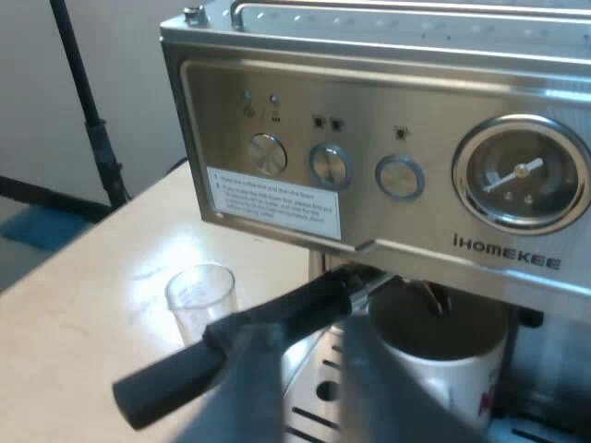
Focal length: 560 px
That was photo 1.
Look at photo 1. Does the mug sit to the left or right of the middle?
Right
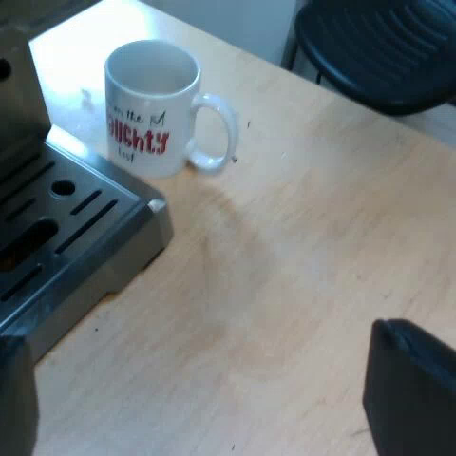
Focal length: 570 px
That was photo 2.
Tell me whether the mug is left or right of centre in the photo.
Left
